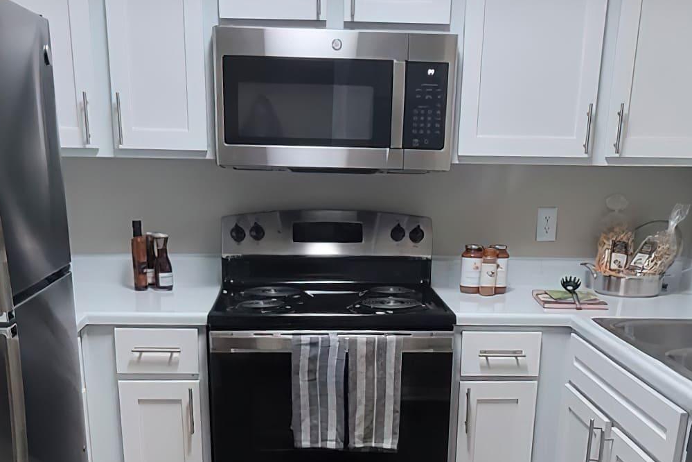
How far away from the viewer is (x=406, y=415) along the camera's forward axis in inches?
87.0

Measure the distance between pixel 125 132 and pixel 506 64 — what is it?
3.98 ft

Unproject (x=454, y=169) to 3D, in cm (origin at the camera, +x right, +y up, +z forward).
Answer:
(39, 20, 274)

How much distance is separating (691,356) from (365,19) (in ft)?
4.52

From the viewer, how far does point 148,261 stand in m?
2.47

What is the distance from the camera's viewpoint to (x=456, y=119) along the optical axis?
243 cm

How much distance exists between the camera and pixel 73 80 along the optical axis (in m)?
2.35

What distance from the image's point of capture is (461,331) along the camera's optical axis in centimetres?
225

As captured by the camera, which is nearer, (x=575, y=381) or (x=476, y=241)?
(x=575, y=381)

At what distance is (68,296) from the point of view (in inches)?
59.6

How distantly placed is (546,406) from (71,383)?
4.81 feet

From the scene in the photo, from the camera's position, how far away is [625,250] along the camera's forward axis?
2.59m

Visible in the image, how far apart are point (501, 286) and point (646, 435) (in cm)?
91

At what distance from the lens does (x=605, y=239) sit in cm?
264

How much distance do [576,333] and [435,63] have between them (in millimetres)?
910

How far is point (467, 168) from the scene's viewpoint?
9.00 ft

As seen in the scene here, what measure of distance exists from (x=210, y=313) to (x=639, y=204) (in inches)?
65.0

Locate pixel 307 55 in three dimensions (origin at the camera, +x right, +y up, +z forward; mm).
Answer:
(-113, 491, 2278)

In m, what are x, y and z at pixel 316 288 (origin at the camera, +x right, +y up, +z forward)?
(-0.10, -0.21, 2.57)

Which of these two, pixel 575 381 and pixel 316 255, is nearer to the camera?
pixel 575 381
